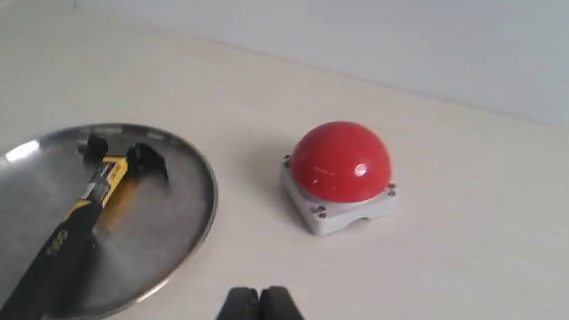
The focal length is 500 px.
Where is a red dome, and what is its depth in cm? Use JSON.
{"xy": [341, 160], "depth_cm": 43.0}
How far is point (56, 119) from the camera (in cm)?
61.1
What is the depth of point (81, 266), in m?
0.444
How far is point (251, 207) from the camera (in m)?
0.489
